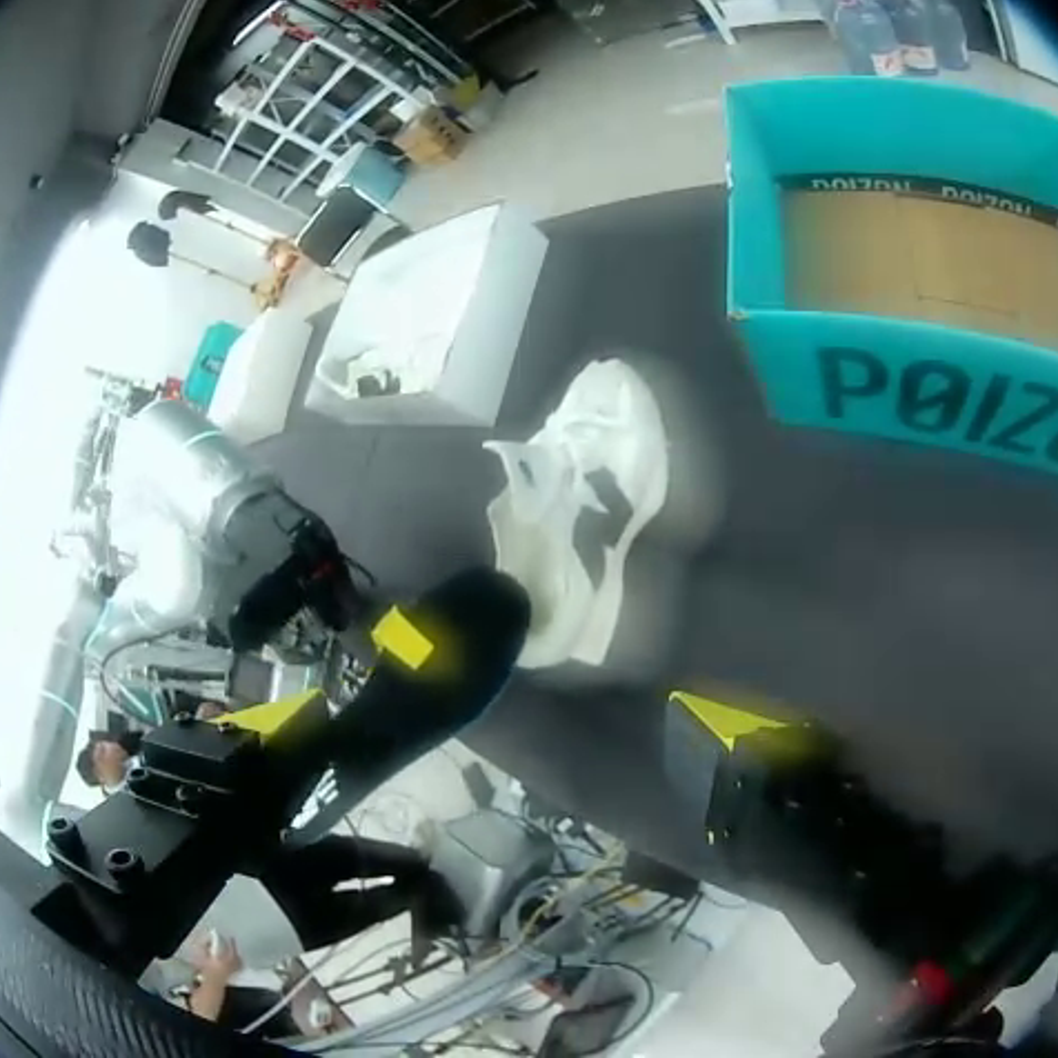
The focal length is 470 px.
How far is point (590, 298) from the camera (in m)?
0.50
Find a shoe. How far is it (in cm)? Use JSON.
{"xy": [590, 481], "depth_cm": 37.3}
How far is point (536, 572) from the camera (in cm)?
37.5
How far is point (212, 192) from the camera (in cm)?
301.1
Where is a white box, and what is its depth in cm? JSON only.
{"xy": [432, 314], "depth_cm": 67.2}
